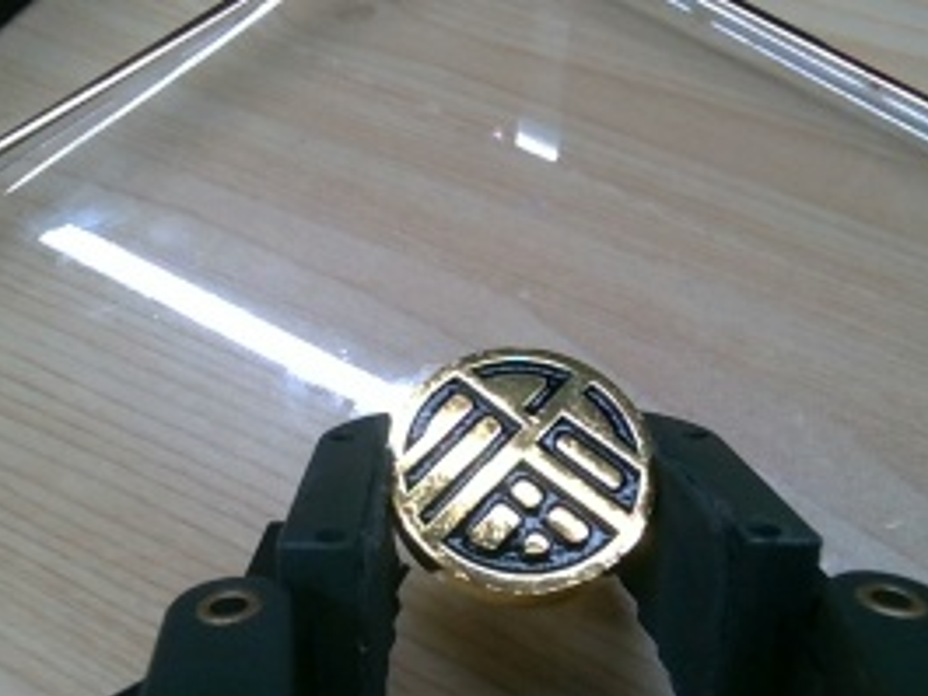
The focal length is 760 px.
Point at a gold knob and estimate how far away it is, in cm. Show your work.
Pixel: (523, 491)
Edge pixels: (393, 475), (649, 475)
Apparent span = 649 − 393 = 256 px
Physical span ≈ 2.6 cm
Depth = focal length × physical span / apparent span = 760 × 2.6 / 256 = 7.7 cm
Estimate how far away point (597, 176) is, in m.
0.158
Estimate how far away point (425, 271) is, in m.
0.148
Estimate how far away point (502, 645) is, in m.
0.114
